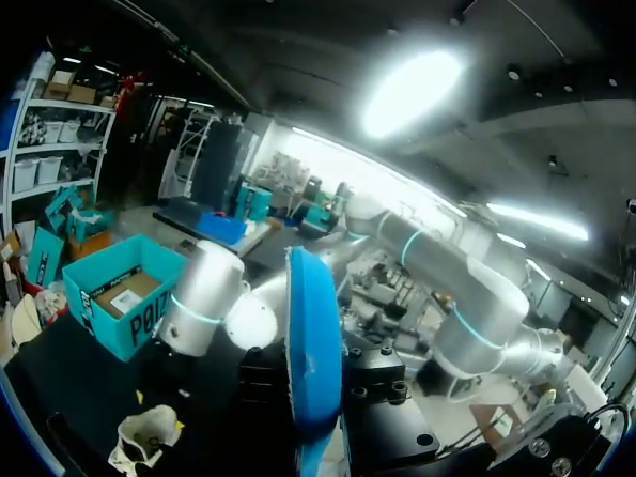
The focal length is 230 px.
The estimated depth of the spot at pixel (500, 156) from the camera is two hundred sixty-nine centimetres.
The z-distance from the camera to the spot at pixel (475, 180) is four hundred thirty-six centimetres.
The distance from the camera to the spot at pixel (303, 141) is five hundred forty-seven centimetres.
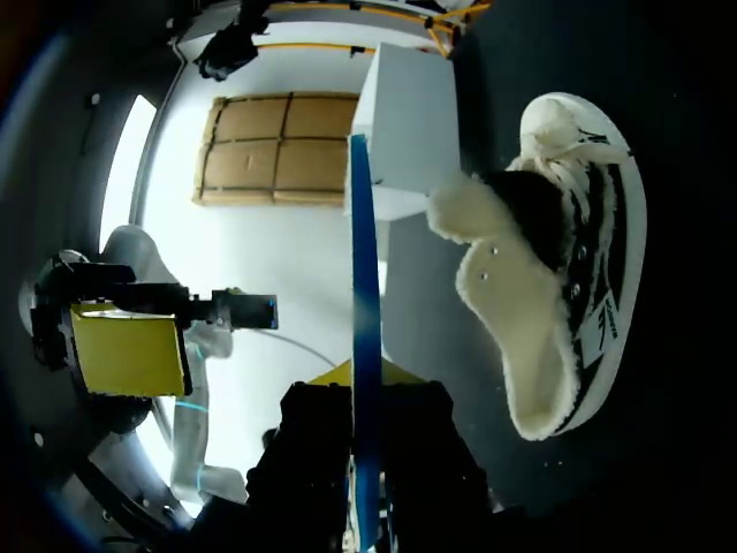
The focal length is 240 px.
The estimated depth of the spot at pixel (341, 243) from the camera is one hundred fifty centimetres.
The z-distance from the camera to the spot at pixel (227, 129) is one hundred twenty-two centimetres.
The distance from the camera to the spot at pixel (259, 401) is one hundred forty-one centimetres.
